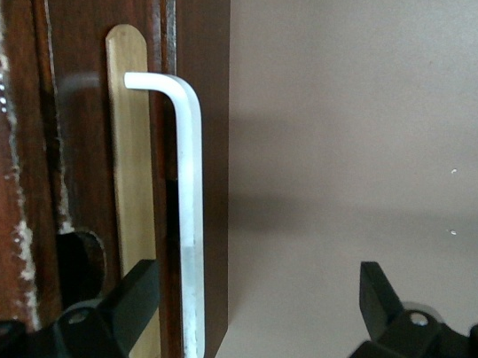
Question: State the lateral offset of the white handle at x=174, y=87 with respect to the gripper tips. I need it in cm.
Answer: About 3.7 centimeters left.

